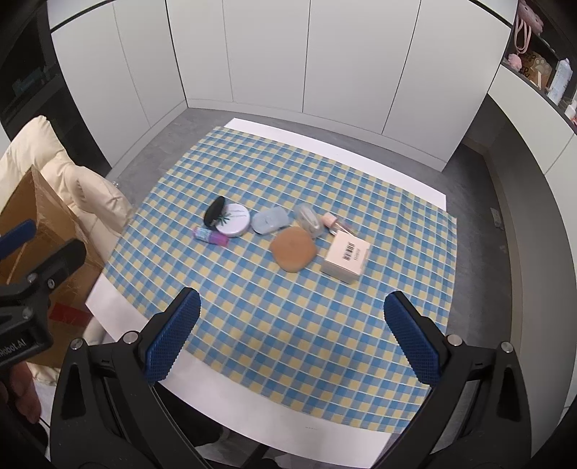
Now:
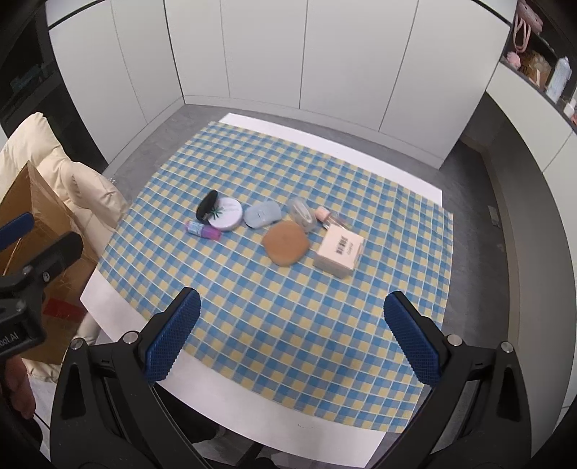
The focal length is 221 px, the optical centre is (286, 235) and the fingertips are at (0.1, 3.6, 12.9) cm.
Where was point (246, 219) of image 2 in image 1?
[254, 225]
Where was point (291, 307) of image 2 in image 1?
[299, 312]
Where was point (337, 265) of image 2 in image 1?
[344, 270]
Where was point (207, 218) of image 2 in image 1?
[215, 225]
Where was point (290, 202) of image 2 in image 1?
[296, 208]
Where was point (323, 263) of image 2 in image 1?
[330, 269]
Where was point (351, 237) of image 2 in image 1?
[357, 243]
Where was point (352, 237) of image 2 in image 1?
[358, 242]
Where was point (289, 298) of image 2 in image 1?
[297, 304]
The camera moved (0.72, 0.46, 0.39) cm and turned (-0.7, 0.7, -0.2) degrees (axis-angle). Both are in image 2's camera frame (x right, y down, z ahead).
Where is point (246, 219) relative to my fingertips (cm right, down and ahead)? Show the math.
In image 1: (254, 225)
Lens distortion: small
Corrected for the turn = (254, 225) rotated by (0.7, -0.7, 0.2) degrees = (251, 222)
Disparity in x = 251 − 246 = 5 px, too small to triangulate
Estimated depth ≈ 34.4 cm
Right of the camera = (x − centre x) × depth ÷ focal length = (246 − 286) × 34.4 ÷ 221 = -6.2 cm
Down from the camera = (y − centre y) × depth ÷ focal length = (219 − 235) × 34.4 ÷ 221 = -2.5 cm
From the fingertips = (right, down, depth) − fingertips = (-6.2, -2.5, 34.4) − (0.1, 3.6, 12.9) = (-6.3, -6.1, 21.5) cm
Would the fingertips close on that exact spot? no
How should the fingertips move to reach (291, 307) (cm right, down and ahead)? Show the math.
In image 1: (299, 312)
Lens distortion: small
Corrected for the turn = (299, 312) rotated by (0.7, -0.7, 0.2) degrees = (296, 309)
Disparity in x = 296 − 291 = 5 px, too small to triangulate
Estimated depth ≈ 28.6 cm
Right of the camera ≈ 0.7 cm
Down from the camera ≈ 9.6 cm
From the fingertips = (right, down, depth) − fingertips = (0.7, 9.6, 28.6) − (0.1, 3.6, 12.9) = (0.6, 6.0, 15.7) cm
Would the fingertips close on that exact spot? no
